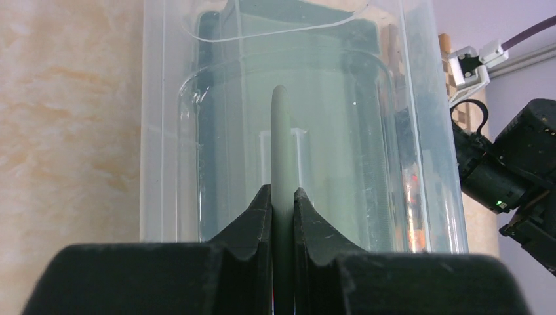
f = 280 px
Depth comparison between point (299, 27) and point (476, 180): which is farther?
Options: point (476, 180) | point (299, 27)
Answer: point (476, 180)
Find the distance between point (116, 133) and point (299, 27).
Options: 79.1 cm | 28.7 cm | 47.7 cm
Answer: 28.7 cm
Distance from point (90, 13) to point (362, 21)?
Options: 36.1 cm | 71.7 cm | 18.2 cm | 142.2 cm
Answer: 36.1 cm
depth of point (362, 21)
Options: 32.1 cm | 5.0 cm | 17.3 cm | 9.3 cm
Answer: 17.3 cm
Which is closest to the camera between point (90, 13) and point (272, 39)?
Options: point (90, 13) | point (272, 39)
Answer: point (272, 39)
Compute the depth of point (116, 133) in camera coordinates.
Options: 5.4 cm | 35.1 cm | 18.9 cm | 10.1 cm
Answer: 35.1 cm
